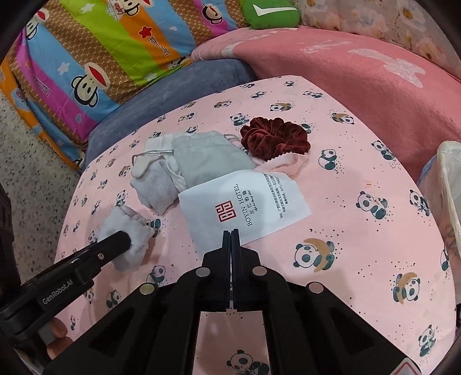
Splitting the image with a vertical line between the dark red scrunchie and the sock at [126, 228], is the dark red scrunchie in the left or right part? right
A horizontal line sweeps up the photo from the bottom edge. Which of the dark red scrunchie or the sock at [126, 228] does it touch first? the sock
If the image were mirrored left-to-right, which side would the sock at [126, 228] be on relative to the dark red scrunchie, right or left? right
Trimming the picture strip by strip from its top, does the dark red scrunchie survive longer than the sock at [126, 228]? no
